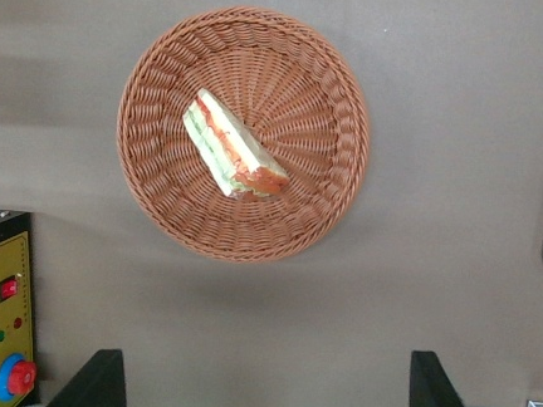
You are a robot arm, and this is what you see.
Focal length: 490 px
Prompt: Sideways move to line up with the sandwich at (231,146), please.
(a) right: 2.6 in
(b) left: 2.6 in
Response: (b) left: 2.6 in

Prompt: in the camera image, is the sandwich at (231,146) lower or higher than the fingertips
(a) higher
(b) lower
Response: (a) higher

